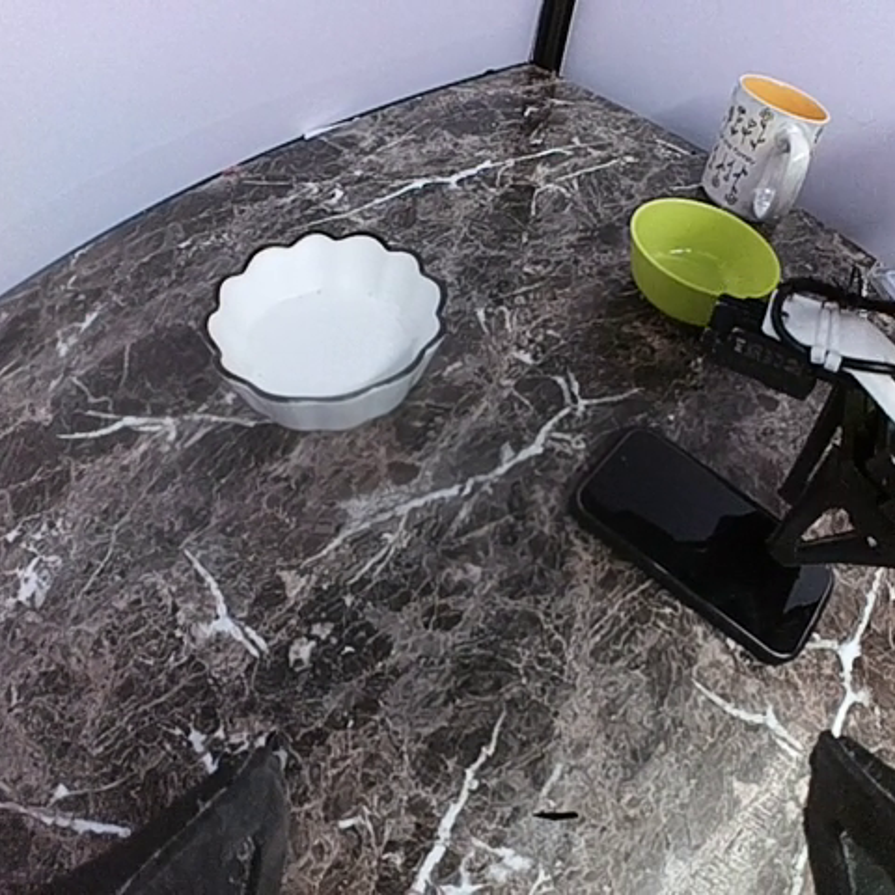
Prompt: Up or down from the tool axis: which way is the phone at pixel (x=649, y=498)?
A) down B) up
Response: A) down

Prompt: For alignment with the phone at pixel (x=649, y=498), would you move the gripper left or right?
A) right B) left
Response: A) right

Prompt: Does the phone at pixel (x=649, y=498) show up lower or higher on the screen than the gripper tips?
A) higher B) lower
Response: A) higher

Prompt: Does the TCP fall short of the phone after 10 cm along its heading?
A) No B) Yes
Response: B) Yes

